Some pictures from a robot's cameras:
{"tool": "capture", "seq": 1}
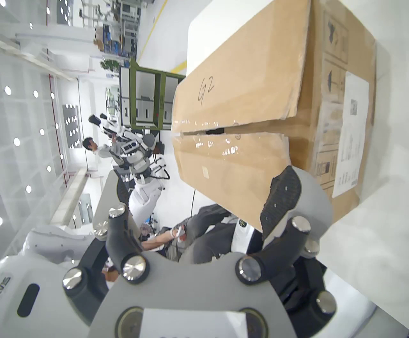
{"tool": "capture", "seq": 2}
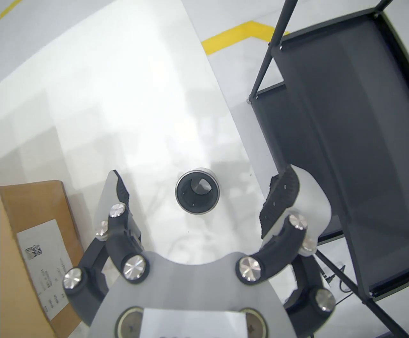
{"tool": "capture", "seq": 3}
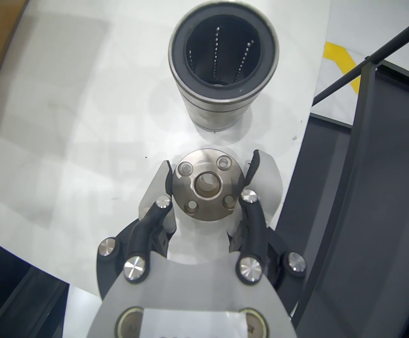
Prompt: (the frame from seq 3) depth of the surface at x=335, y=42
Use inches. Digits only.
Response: 27.8

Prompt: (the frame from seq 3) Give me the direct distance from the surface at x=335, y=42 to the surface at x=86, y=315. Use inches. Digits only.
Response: 58.4

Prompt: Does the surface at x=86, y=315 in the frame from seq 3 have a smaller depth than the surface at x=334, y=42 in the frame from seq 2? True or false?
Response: True

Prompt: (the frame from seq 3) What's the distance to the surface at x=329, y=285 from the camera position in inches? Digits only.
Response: 11.8

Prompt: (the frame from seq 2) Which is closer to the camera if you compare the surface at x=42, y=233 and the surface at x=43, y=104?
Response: surface at x=42, y=233

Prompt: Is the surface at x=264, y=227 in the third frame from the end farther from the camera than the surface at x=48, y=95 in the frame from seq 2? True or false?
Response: False

